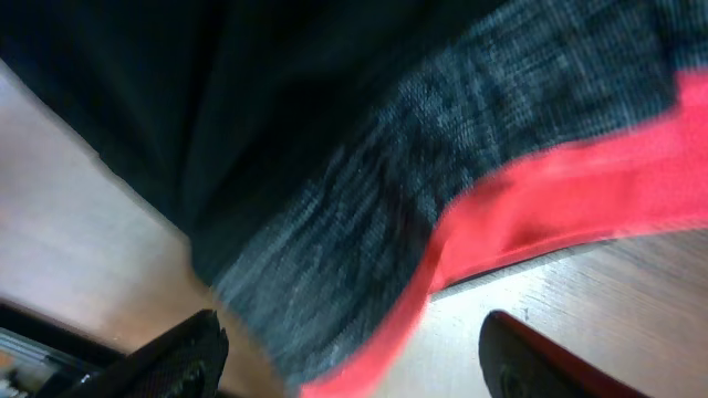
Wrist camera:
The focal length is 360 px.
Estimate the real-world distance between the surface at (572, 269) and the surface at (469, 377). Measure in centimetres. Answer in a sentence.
Taking depth into account, the surface at (572, 269) and the surface at (469, 377) are 11 centimeters apart.
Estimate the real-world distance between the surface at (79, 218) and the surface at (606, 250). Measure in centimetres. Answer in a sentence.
Taking depth into account, the surface at (79, 218) and the surface at (606, 250) are 28 centimeters apart.
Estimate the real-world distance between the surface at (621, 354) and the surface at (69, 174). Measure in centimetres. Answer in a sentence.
Taking depth into account, the surface at (621, 354) and the surface at (69, 174) are 31 centimeters apart.
